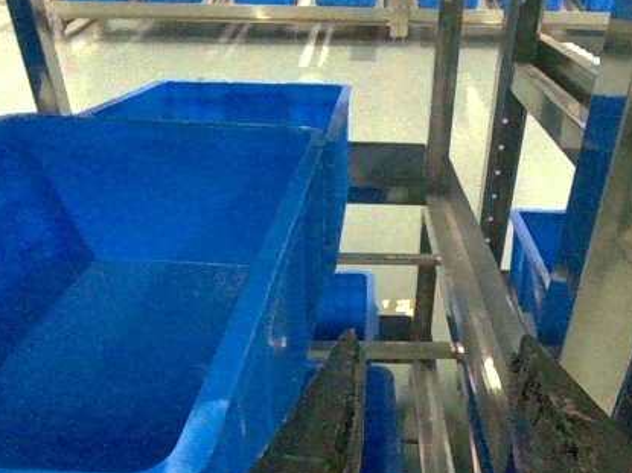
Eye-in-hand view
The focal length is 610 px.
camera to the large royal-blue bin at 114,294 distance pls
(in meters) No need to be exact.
0.65
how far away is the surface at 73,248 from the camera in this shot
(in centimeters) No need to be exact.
71
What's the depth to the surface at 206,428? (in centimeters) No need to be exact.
26
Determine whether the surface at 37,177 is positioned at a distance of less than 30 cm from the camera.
no
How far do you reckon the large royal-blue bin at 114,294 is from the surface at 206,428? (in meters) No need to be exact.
0.43
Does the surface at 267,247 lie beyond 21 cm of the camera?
yes
